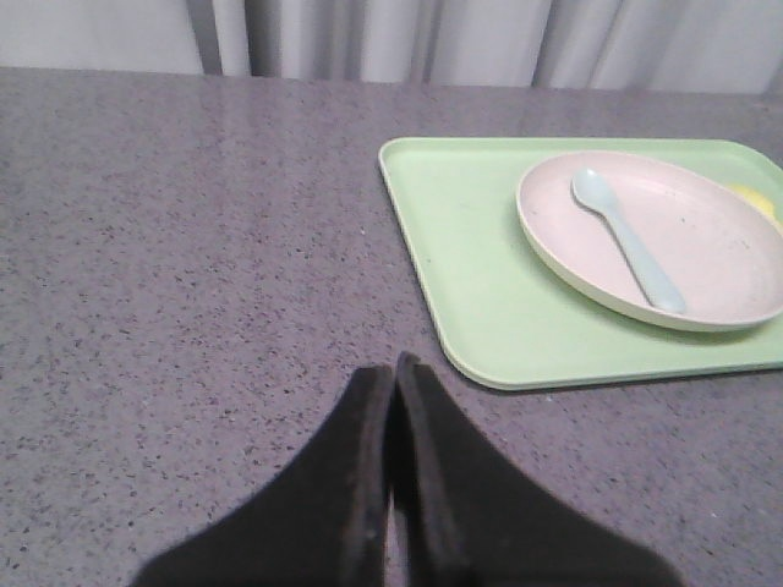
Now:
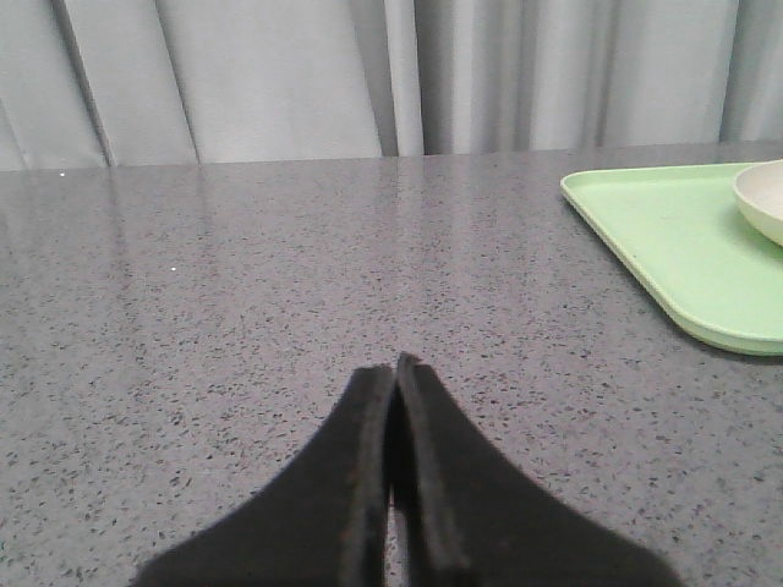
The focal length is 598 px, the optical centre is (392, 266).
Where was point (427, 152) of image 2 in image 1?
[253, 69]
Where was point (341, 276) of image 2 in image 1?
[155, 277]
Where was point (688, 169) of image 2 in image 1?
[493, 141]
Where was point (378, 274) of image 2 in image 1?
[194, 274]
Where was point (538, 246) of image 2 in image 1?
[350, 238]
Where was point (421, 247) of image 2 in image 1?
[239, 234]
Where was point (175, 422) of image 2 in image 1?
out of view
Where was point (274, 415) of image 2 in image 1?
[88, 475]
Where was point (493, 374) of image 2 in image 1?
[292, 414]
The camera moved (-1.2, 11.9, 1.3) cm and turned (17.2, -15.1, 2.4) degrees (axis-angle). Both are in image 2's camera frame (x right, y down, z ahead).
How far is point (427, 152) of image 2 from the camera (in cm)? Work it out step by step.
In image 1: (253, 69)
Lens distortion: small
Without the rotation = (253, 69) rotated by (-17.2, 15.1, -2.4) degrees = (413, 261)
Disparity in y = 261 - 152 = 109 px
Pixels from centre = 261 - 266 = -5 px
Depth = (focal length × move down - pixels from centre × move ahead) / disparity = (598 × 11.9 - (-5) × 1.3) / 109 = (7116.2 - (-6.5)) / 109 = 7122.7 / 109 = 65.3 cm
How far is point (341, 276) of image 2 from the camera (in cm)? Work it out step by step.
In image 1: (155, 277)
Lens distortion: small
Without the rotation = (155, 277) rotated by (-17.2, 15.1, -2.4) degrees = (322, 464)
Disparity in y = 464 - 276 = 188 px
Pixels from centre = 464 - 266 = 198 px
Depth = (focal length × move down - pixels from centre × move ahead) / disparity = (598 × 11.9 - 198 × 1.3) / 188 = (7116.2 - 257.4) / 188 = 6858.8 / 188 = 36.5 cm
